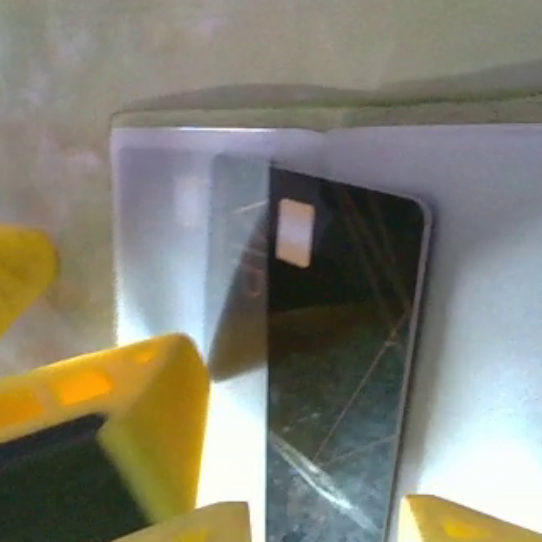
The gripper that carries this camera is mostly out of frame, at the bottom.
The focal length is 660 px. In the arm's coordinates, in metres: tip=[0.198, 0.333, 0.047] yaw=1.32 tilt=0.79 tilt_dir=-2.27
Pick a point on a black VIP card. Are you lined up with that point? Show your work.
Black VIP card: pixel (345, 242)
Going straight down, the gripper lands at: (451, 456)
Error right in the picture ~ -0.021 m
Error up in the picture ~ 0.037 m
Picture right, in the arm's axes = (cos(yaw), sin(yaw)) = (cos(1.32), sin(1.32)) = (0.248, 0.969)
Picture up, in the arm's axes = (-sin(yaw), cos(yaw)) = (-0.969, 0.248)
Move = error right * picture right + error up * picture up = -0.021 * (0.248, 0.969) + 0.037 * (-0.969, 0.248) = (-0.041, -0.011) m
Target = tip + move = (0.198, 0.333) + (-0.041, -0.011) = (0.157, 0.322) m
Length of the move = sqrt((-0.041)**2 + (-0.011)**2) = 0.042 m
Lined up (within 0.02 m)? 0.042 >= 0.02, so no
